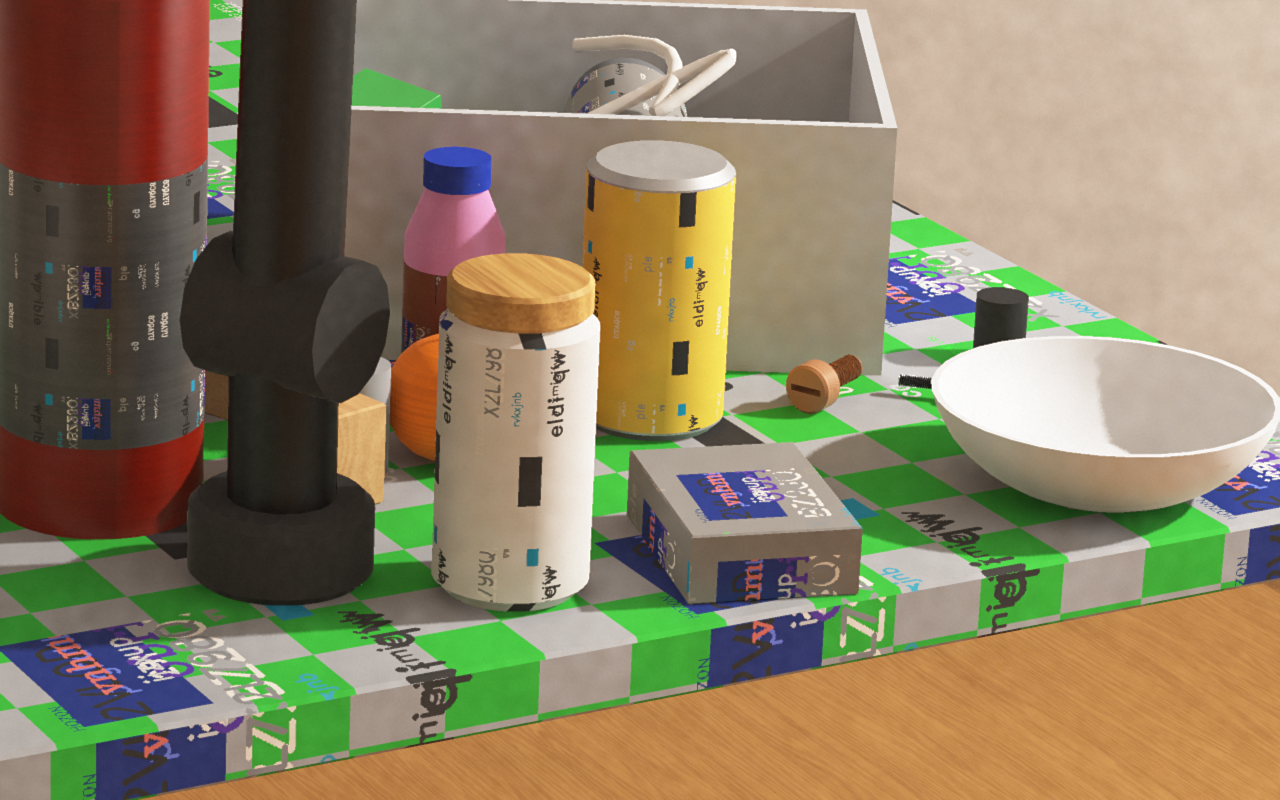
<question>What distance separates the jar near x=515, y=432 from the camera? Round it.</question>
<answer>6 ft</answer>
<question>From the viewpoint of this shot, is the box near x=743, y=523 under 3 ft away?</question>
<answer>nope</answer>
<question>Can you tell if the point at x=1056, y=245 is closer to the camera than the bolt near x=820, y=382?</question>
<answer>nope</answer>
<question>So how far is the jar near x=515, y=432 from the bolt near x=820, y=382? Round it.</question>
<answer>1 ft</answer>
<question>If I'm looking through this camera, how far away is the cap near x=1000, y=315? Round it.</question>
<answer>8 ft</answer>
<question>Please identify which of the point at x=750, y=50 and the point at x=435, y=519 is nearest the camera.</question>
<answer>the point at x=435, y=519</answer>
